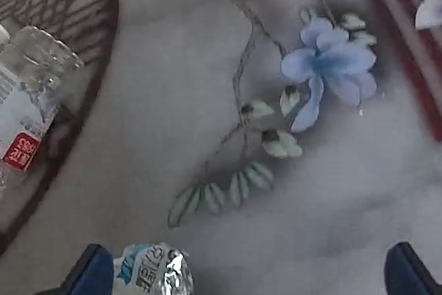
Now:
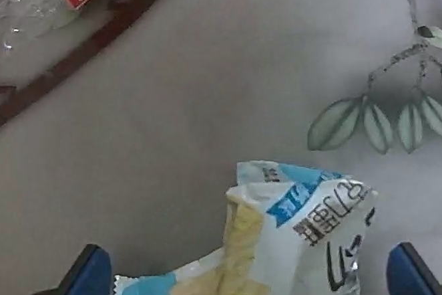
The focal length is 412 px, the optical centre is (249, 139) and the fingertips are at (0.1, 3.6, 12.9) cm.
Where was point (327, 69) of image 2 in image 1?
[177, 167]
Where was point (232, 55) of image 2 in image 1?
[118, 177]
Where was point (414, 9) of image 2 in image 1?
[238, 92]
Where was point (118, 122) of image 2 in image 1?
[60, 241]
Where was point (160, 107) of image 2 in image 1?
[82, 224]
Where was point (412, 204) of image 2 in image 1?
[244, 247]
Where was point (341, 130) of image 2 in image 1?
[189, 208]
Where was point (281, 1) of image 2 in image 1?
[144, 125]
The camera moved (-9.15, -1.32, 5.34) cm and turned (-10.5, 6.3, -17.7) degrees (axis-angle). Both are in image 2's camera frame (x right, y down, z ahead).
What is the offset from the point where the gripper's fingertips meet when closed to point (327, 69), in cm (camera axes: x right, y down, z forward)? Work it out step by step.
In image 1: (177, 167)
Lens distortion: small
With the camera's turn undone = (177, 167) rotated by (10.5, -6.3, 17.7) degrees = (135, 61)
Disparity in x = 135 - 327 = -192 px
Pixels from centre = 135 - 249 = -114 px
Depth = (focal length × move right - pixels from centre × move ahead) / disparity = (412 × (-9.15) - (-114) × 5.34) / (-192) = (-3769.8 - (-608.76)) / (-192) = -3161.04 / (-192) = 16.5 cm
Right of the camera = (x - centre x) × depth / focal length = (327 - 249) × 16.5 / 412 = 3.1 cm
Down from the camera = (y - centre y) × depth / focal length = (69 - 139) × 16.5 / 412 = -2.8 cm
From the fingertips = (right, down, depth) - fingertips = (3.1, -2.8, 16.5) - (0.1, 3.6, 12.9) = (3.0, -6.4, 3.6) cm
Is that point where the fingertips would close? no
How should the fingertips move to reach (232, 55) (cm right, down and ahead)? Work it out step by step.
In image 1: (118, 177)
Lens distortion: small
With the camera's turn undone = (118, 177) rotated by (10.5, -6.3, 17.7) degrees = (71, 51)
Disparity in x = 71 - 232 = -161 px
Pixels from centre = 71 - 249 = -178 px
Depth = (focal length × move right - pixels from centre × move ahead) / disparity = (412 × (-9.15) - (-178) × 5.34) / (-161) = (-3769.8 - (-950.52)) / (-161) = -2819.28 / (-161) = 17.5 cm
Right of the camera = (x - centre x) × depth / focal length = (232 - 249) × 17.5 / 412 = -0.7 cm
Down from the camera = (y - centre y) × depth / focal length = (55 - 139) × 17.5 / 412 = -3.6 cm
From the fingertips = (right, down, depth) - fingertips = (-0.7, -3.6, 17.5) - (0.1, 3.6, 12.9) = (-0.8, -7.2, 4.6) cm
Is that point where the fingertips would close? no
